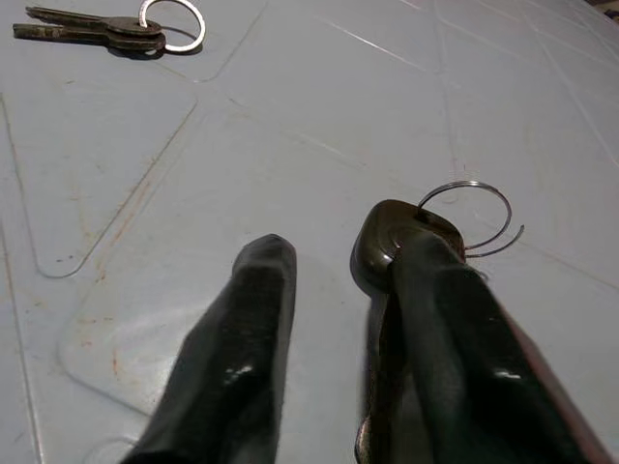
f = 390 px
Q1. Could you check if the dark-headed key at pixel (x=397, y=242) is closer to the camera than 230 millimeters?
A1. yes

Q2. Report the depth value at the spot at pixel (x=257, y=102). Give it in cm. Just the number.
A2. 15.6

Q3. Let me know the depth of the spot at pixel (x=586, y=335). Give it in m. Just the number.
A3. 0.130

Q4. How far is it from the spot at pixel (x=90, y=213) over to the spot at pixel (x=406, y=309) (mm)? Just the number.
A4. 84

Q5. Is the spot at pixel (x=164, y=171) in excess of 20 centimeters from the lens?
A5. no

